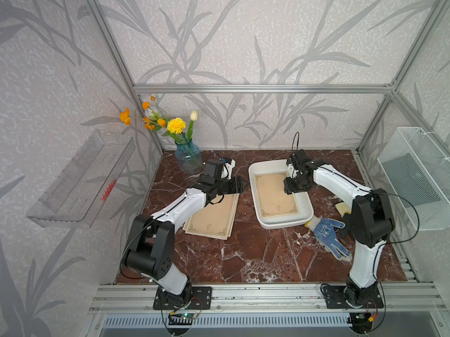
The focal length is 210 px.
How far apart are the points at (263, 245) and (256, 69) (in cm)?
76.0
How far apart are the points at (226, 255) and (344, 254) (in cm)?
47.9
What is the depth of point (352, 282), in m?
0.659
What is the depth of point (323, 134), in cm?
120.8
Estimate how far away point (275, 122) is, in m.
1.138
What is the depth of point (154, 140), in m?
1.169
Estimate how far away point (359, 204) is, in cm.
50.8
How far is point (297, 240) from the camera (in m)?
0.893
